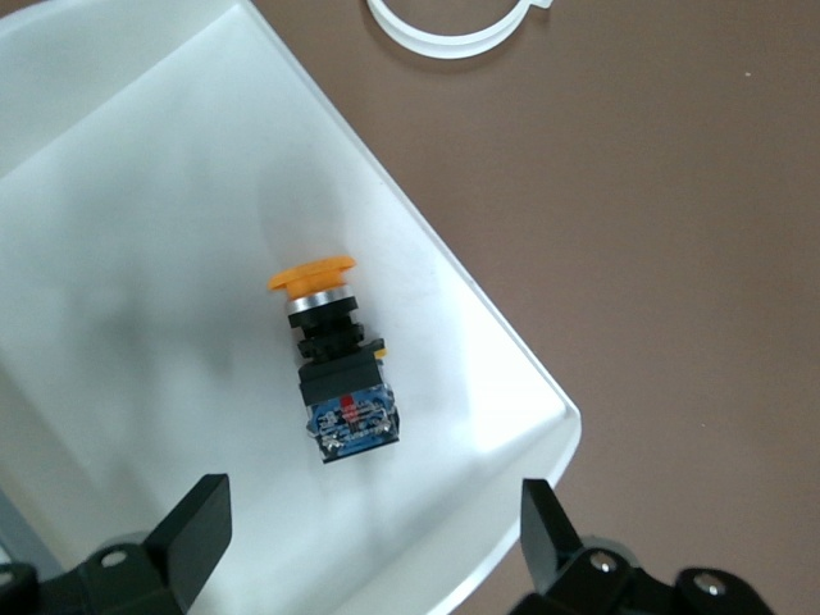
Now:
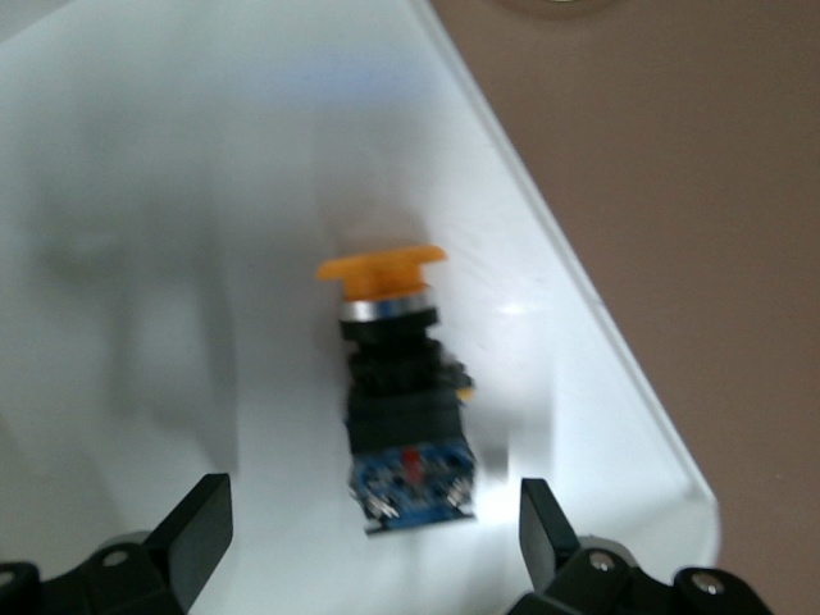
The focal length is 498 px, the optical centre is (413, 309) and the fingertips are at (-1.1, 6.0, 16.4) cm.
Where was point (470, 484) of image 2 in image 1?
[394, 417]
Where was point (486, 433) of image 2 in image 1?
[409, 387]
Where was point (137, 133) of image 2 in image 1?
[129, 212]
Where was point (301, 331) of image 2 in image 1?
[263, 328]
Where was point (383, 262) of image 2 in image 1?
[309, 269]
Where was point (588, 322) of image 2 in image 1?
[472, 298]
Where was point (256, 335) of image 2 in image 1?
[232, 336]
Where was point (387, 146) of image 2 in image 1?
[310, 194]
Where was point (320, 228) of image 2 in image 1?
[270, 257]
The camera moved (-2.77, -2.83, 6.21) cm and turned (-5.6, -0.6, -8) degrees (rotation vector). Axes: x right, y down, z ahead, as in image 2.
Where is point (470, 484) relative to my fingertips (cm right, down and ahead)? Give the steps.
Same point in image 1: (394, 417)
Lens distortion: small
With the camera's turn undone = (394, 417) rotated by (5.6, 0.6, 8) degrees = (388, 364)
Parallax in y = 364 - 484 = -120 px
Pixels from centre = 364 - 309 = 55 px
Depth = (focal length · move down - pixels from centre · move ahead) / parallax = (498 · (-2.83) - 55 · 6.21) / (-120) = (-1409.34 - 341.55) / (-120) = -1750.89 / (-120) = 14.6 cm
Right of the camera = (x - centre x) · depth / focal length = (470 - 413) · 14.6 / 498 = 1.7 cm
Down from the camera = (y - centre y) · depth / focal length = (484 - 309) · 14.6 / 498 = 5.1 cm
Offset = (right, down, depth) - fingertips = (1.7, 5.1, 14.6) - (-1.1, 6.0, 16.4) = (2.8, -0.9, -1.8) cm
Is that point where the fingertips would close? maybe
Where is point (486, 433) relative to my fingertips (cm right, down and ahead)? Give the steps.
Same point in image 1: (409, 387)
Lens distortion: small
With the camera's turn undone = (409, 387) rotated by (5.6, 0.6, 8) degrees = (407, 337)
Parallax in y = 337 - 433 = -96 px
Pixels from centre = 337 - 309 = 28 px
Depth = (focal length · move down - pixels from centre · move ahead) / parallax = (498 · (-2.83) - 28 · 6.21) / (-96) = (-1409.34 - 173.88) / (-96) = -1583.22 / (-96) = 16.5 cm
Right of the camera = (x - centre x) · depth / focal length = (486 - 413) · 16.5 / 498 = 2.4 cm
Down from the camera = (y - centre y) · depth / focal length = (433 - 309) · 16.5 / 498 = 4.1 cm
Offset = (right, down, depth) - fingertips = (2.4, 4.1, 16.5) - (-1.1, 6.0, 16.4) = (3.5, -1.9, 0.1) cm
Is that point where the fingertips would close? maybe
